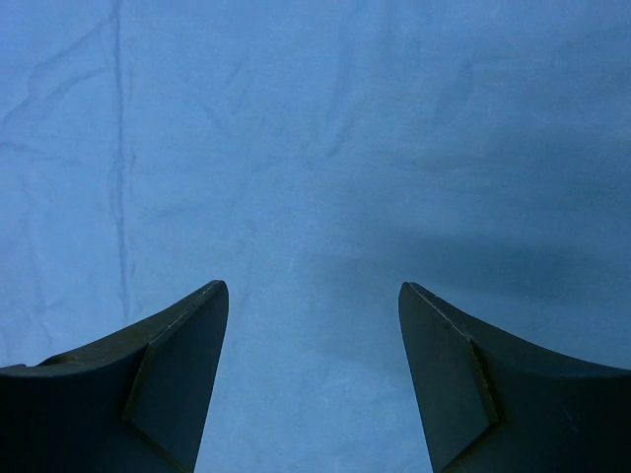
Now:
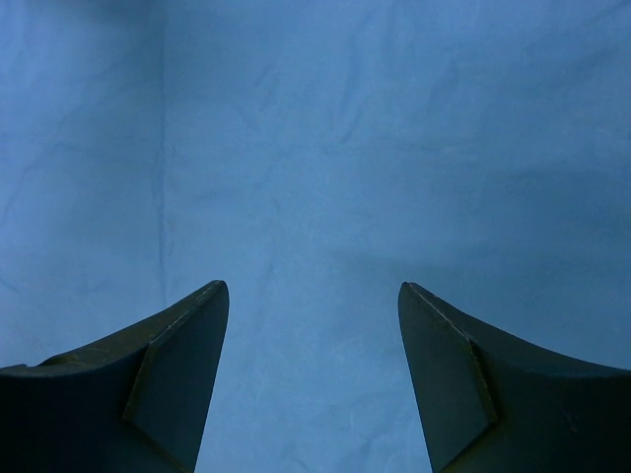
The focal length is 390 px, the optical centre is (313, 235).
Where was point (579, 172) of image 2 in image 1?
[617, 206]
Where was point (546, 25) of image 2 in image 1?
[588, 19]
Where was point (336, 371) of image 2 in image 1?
[320, 414]
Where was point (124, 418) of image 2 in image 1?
on the gripper
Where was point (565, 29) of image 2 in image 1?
[612, 24]
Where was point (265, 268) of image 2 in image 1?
[240, 296]
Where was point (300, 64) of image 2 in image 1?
[279, 59]
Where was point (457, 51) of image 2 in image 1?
[473, 50]
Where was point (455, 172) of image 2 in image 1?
[463, 198]
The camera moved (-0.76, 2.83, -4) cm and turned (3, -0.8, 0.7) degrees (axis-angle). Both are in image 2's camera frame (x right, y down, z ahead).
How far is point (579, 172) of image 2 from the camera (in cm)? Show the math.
In image 1: (617, 206)
Lens distortion: small
With the camera's turn undone = (617, 206) rotated by (-3, 0.8, -0.7) degrees = (625, 222)
Parallax in y = 222 - 172 = 50 px
Pixels from centre = 222 - 235 = -13 px
Depth = (focal length * move down - pixels from centre * move ahead) / parallax = (390 * 2.83 - (-13) * (-4)) / 50 = (1103.7 - 52) / 50 = 1051.7 / 50 = 21.0 cm
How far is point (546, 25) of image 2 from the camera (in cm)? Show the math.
In image 1: (588, 19)
Lens distortion: small
With the camera's turn undone = (588, 19) rotated by (-3, 0.8, -0.7) degrees = (586, 40)
Parallax in x = 586 - 546 = 40 px
Pixels from centre = 586 - 313 = 273 px
Depth = (focal length * move right - pixels from centre * move ahead) / parallax = (390 * (-0.76) - 273 * (-4)) / 40 = (-296.4 - (-1092)) / 40 = 795.6 / 40 = 19.9 cm
